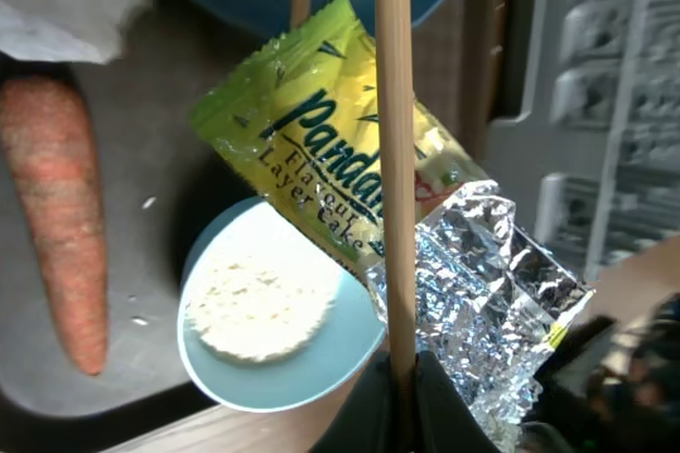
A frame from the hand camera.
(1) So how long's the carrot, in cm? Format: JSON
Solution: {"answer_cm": 12.6}
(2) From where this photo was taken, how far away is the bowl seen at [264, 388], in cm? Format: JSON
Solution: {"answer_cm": 22.1}
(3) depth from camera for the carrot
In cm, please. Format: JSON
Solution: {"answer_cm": 14.2}
